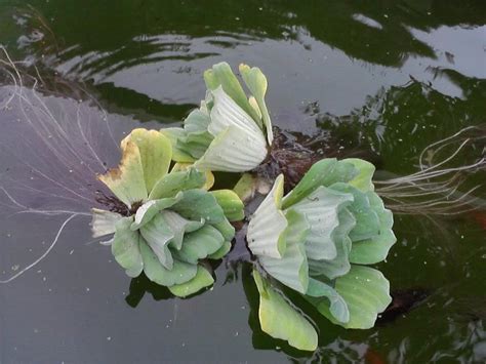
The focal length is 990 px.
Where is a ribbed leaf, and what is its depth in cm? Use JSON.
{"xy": [291, 254], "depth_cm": 82.0}
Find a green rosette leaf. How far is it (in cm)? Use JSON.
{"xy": [283, 318], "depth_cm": 83.3}
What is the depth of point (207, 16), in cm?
107.4
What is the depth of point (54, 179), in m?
0.951
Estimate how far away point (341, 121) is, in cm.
101.6
